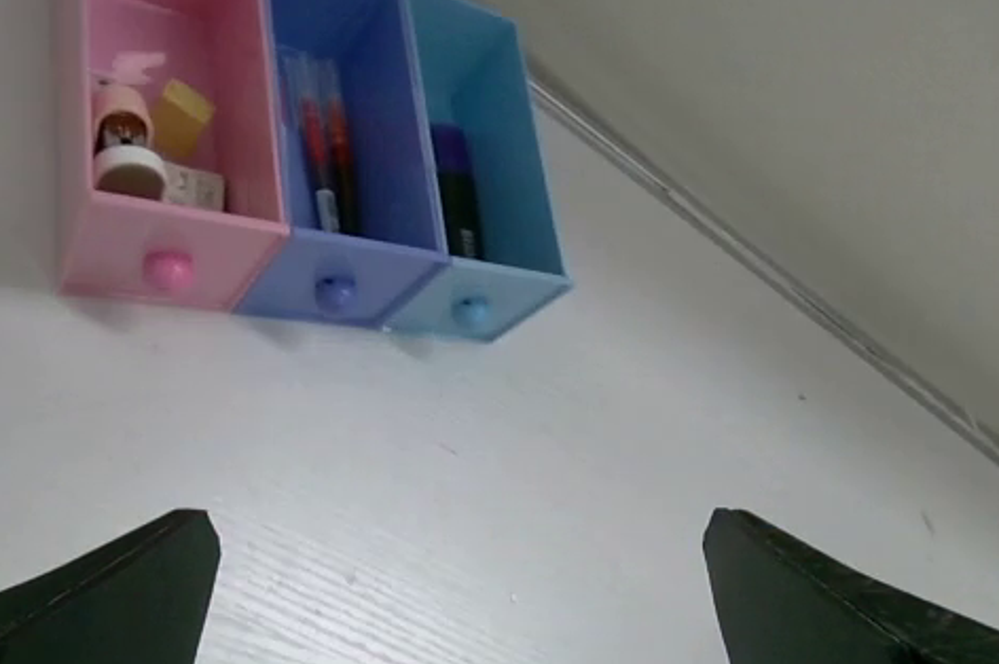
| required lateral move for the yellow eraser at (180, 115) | left |
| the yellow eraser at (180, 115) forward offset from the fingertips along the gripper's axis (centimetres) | 25.6 |
